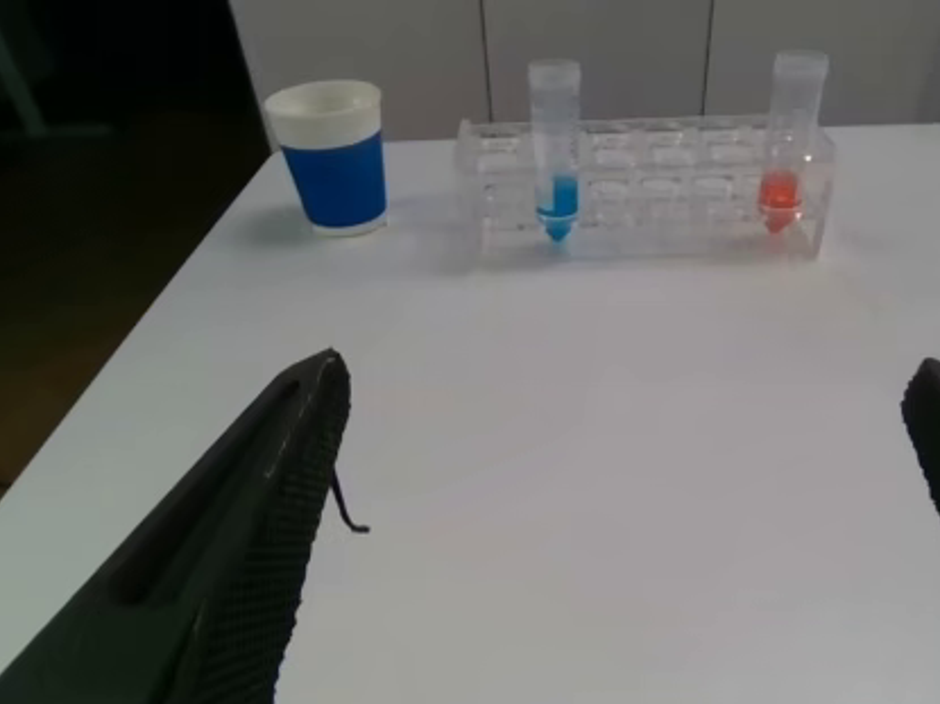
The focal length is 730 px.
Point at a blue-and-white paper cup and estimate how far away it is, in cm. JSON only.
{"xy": [327, 155], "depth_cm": 48.5}
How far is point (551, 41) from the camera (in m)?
1.29
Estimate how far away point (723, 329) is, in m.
0.43
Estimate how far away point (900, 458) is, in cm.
34.2
